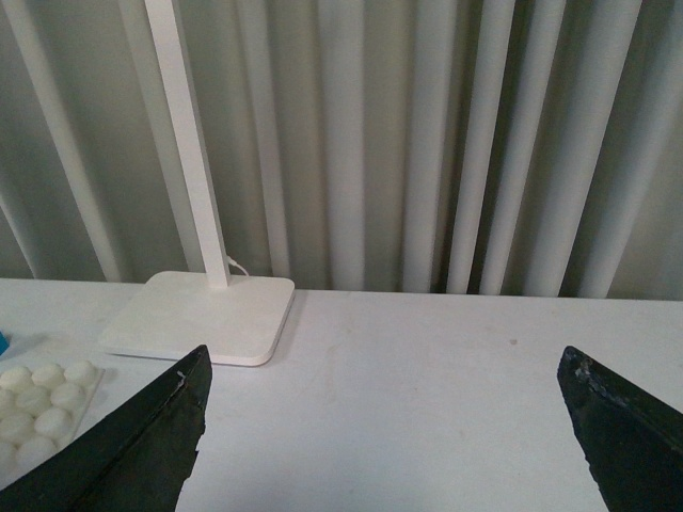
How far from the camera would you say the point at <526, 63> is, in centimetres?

45.2 centimetres

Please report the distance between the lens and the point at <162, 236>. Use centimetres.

63.4 centimetres

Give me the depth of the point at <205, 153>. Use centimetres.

45.9 centimetres

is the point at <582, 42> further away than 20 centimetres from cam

yes

